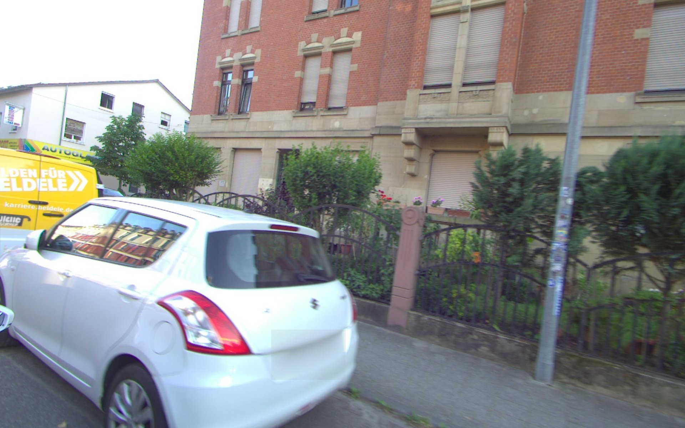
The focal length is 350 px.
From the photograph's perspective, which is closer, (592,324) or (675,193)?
(675,193)

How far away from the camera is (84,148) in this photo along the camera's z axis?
29185 mm

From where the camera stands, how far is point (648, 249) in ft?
12.9

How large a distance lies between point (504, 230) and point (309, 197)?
3.12m

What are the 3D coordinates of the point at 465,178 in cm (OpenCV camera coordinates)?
(359, -128, 1041)

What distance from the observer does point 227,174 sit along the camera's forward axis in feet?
51.4

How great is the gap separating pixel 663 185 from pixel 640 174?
0.73 ft

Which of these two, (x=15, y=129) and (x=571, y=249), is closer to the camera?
(x=571, y=249)

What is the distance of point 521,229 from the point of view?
14.2 ft

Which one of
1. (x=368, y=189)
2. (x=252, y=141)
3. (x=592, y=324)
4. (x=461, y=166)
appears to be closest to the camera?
(x=592, y=324)

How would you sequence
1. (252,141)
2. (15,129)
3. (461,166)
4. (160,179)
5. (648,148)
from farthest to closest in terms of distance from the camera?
(15,129)
(252,141)
(461,166)
(160,179)
(648,148)

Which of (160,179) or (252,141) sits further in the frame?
(252,141)

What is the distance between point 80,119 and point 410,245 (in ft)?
111

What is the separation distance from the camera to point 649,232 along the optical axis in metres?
3.77

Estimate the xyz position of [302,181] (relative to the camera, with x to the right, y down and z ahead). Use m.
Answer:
(-0.71, -0.70, 5.98)

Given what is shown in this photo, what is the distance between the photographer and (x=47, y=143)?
2704cm

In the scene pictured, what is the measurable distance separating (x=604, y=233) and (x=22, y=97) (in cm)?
3682

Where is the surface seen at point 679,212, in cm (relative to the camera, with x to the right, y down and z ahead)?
(332, -11, 348)

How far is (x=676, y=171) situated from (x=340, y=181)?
4125 millimetres

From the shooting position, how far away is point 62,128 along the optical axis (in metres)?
27.7

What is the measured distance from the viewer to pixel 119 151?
87.5 ft

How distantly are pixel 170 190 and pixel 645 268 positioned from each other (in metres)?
8.38

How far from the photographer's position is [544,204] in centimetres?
429
